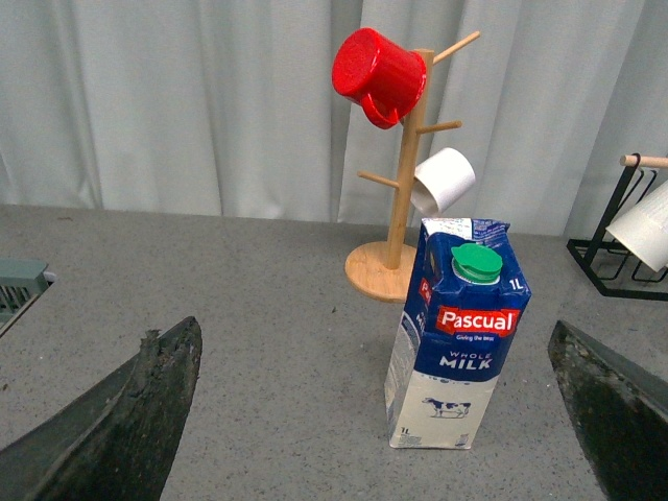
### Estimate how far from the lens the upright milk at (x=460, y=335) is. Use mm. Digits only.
280

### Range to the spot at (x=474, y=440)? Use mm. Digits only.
384

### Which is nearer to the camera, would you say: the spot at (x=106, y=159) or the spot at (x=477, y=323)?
spot at (x=477, y=323)

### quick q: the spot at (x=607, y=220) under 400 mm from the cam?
No

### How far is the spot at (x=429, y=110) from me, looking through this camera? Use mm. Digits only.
600

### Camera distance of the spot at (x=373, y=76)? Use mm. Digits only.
386

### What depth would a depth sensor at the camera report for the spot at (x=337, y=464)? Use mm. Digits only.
358

